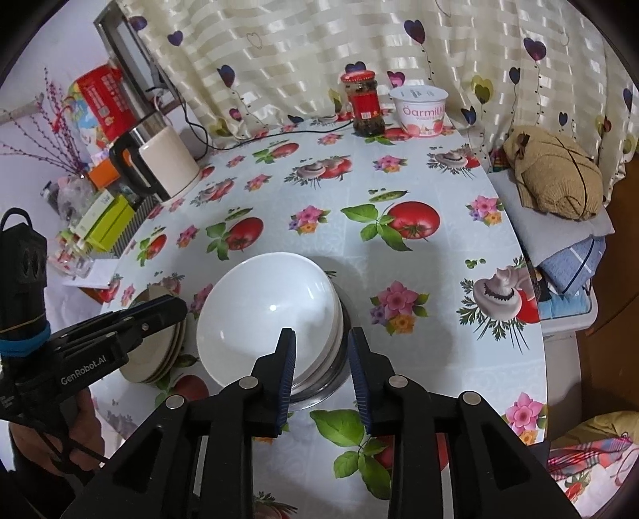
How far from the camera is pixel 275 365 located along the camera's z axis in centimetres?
8.8

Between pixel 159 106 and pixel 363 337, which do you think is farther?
pixel 159 106

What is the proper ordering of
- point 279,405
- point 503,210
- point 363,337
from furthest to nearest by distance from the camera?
point 503,210, point 363,337, point 279,405

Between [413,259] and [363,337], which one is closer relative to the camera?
[363,337]

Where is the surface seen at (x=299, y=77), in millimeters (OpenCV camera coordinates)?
(-46, -458, 446)

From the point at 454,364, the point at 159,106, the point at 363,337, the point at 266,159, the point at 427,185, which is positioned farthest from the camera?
the point at 159,106

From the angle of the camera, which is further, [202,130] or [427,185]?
[202,130]

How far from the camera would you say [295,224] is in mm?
339

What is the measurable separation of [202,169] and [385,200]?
0.551 m

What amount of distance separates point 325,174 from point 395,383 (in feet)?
1.229

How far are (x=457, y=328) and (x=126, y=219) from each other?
0.780 meters

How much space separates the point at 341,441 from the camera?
6.87 inches

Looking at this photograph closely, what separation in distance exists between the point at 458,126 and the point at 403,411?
59.8 centimetres

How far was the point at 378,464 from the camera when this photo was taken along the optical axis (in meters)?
0.154

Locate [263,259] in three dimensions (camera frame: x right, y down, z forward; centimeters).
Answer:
(-4.4, -1.0, 19.4)

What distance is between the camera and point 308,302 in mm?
172

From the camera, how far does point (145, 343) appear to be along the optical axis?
28.1cm

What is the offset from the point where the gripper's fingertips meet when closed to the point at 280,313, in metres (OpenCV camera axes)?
(-0.030, -0.004, 0.053)

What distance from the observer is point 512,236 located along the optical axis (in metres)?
0.221

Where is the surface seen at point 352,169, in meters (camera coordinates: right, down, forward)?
(0.055, -0.169, 0.380)

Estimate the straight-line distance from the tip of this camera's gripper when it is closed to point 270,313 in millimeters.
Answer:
68

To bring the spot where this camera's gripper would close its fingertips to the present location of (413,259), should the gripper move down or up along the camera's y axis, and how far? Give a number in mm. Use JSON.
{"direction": "up", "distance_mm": 50}

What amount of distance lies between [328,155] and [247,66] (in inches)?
11.93

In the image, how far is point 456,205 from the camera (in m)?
0.278

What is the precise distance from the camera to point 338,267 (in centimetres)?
27.7

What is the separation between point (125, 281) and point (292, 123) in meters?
0.573

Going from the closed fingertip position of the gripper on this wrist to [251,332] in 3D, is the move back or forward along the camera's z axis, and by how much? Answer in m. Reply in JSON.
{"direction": "forward", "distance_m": 0.058}
